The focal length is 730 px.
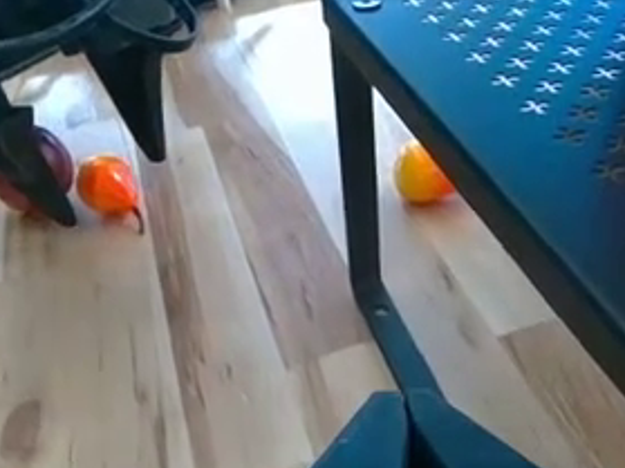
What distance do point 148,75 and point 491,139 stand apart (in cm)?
27.8

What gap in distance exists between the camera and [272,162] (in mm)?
438

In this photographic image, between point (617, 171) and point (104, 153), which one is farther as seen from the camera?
point (104, 153)

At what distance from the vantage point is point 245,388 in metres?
0.298

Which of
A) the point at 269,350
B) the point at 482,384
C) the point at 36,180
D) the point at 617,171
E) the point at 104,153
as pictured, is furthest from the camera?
the point at 104,153

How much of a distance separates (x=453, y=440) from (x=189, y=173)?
1.223ft

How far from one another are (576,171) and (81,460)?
21.8cm

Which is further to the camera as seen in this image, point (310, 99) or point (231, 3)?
point (231, 3)

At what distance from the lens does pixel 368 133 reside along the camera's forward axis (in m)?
0.282

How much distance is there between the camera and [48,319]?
0.352 m

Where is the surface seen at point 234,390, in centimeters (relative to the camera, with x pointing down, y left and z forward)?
(6.5, 3.2, 29.8)

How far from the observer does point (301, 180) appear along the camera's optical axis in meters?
0.418

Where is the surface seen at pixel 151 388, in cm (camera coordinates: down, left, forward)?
(6.5, 6.8, 30.6)

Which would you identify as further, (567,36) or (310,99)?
(310,99)

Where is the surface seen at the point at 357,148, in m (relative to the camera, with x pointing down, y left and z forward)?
(-0.032, -0.018, 0.286)

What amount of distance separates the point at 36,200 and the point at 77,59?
26.5cm

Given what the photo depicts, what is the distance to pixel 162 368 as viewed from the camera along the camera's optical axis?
315 millimetres

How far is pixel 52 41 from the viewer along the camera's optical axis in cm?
34.6

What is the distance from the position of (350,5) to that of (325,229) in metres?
0.150

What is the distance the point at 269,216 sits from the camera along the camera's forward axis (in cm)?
39.4

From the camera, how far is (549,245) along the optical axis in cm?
13.7

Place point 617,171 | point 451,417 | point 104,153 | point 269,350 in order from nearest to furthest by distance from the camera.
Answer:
point 451,417 < point 617,171 < point 269,350 < point 104,153

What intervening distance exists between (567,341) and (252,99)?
291 mm
